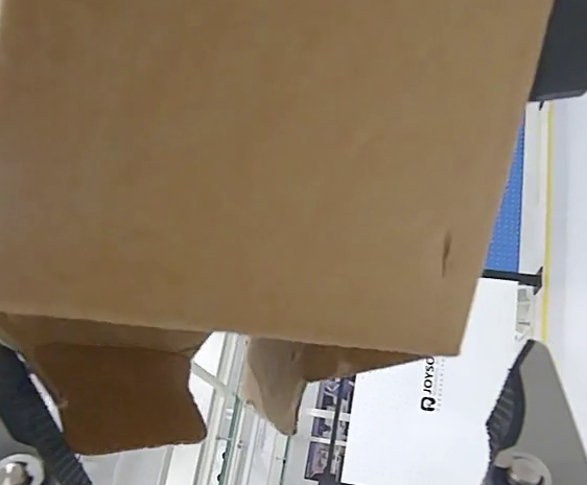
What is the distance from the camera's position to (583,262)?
2.30 meters

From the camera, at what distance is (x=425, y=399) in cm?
268.6

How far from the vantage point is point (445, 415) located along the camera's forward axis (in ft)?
8.60

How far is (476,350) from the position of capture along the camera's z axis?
9.085ft

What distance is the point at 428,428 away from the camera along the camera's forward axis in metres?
2.60

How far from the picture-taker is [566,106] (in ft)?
9.81

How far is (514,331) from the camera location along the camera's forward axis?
2.78 m

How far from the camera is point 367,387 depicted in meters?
2.78

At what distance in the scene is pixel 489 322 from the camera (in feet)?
9.30

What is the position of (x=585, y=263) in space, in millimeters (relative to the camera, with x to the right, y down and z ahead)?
(1340, 91, 2271)
